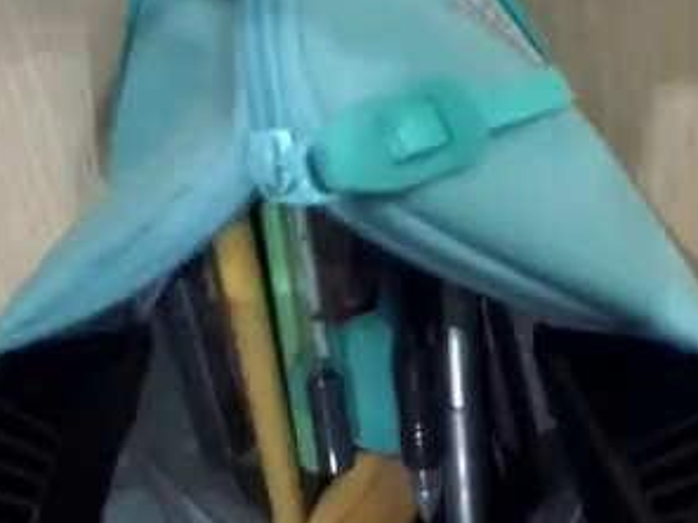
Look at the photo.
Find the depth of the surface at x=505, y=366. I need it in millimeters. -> Depth: 226 mm.
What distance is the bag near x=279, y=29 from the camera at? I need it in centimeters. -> 18.0 cm.
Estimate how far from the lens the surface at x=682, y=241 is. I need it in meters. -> The surface at x=682, y=241 sits about 0.234 m away.
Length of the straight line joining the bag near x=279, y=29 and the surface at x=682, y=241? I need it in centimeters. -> Approximately 12.5 cm.
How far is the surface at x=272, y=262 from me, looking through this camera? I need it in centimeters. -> Approximately 21.4 cm.
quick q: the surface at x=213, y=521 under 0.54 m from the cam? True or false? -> true
